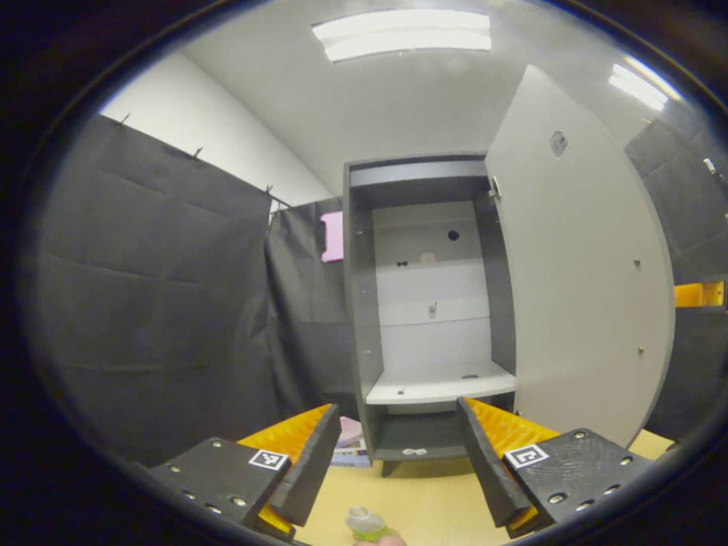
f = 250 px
depth reading for the point at [204, 329] (inches) = 35.2
more remote of the point at [464, 169] and the point at [323, 267] = point at [323, 267]
the point at [199, 355] z distance from camera (inches) = 32.5
the point at [464, 169] to the point at [233, 366] straight line (inches) = 48.2
the point at [228, 205] observed depth (inches) = 47.0
distance between the point at [323, 267] and the point at [199, 355] (inches) = 32.1
the point at [233, 366] depth estimate (inches) = 37.4
the point at [304, 283] distance to camera (inches) = 50.1
